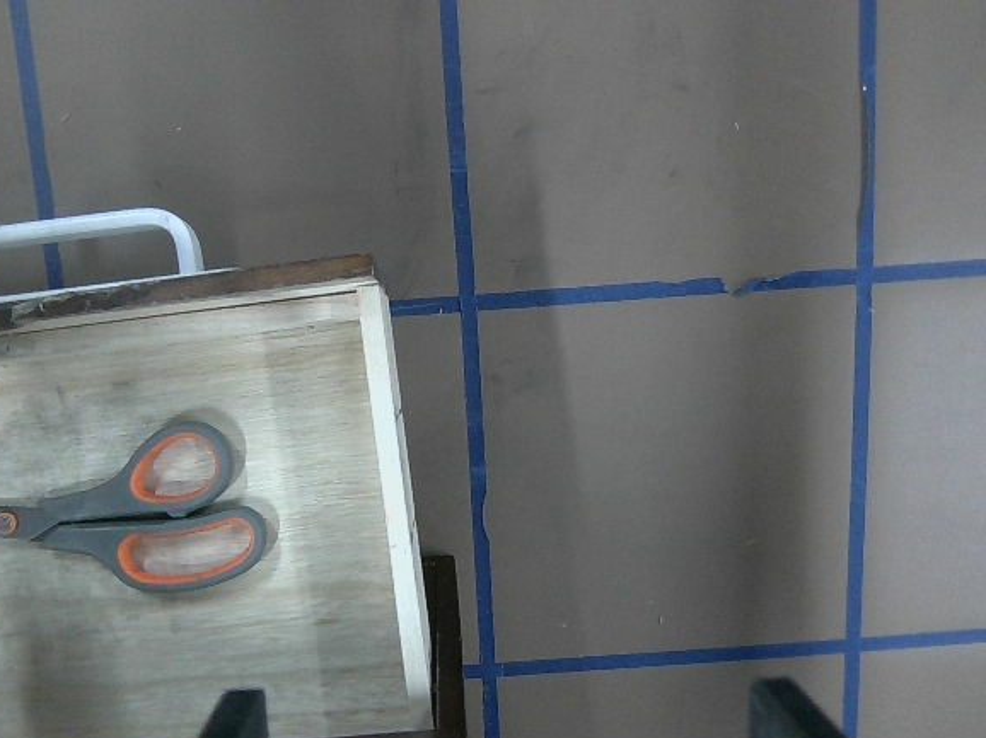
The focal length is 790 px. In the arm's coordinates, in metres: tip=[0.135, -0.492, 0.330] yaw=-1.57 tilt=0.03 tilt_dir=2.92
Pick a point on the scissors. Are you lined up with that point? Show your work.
Scissors: pixel (130, 524)
Going straight down, the gripper lands at: (468, 437)
Error right in the picture ≈ -0.163 m
Error up in the picture ≈ -0.020 m
Picture right, in the arm's axes = (cos(yaw), sin(yaw)) = (cos(-1.57), sin(-1.57)) = (0.001, -1.000)
Picture up, in the arm's axes = (-sin(yaw), cos(yaw)) = (1.000, 0.001)
Move = error right × picture right + error up × picture up = -0.163 × (0.001, -1.000) + (-0.020) × (1.000, 0.001) = (-0.020, 0.163) m
Goal = tip + move = (0.135, -0.492) + (-0.020, 0.163) = (0.115, -0.329) m
Length of the move = √((-0.020)² + 0.163²) = 0.164 m
Lined up (within 0.02 m)? 0.164 ≥ 0.02, so no
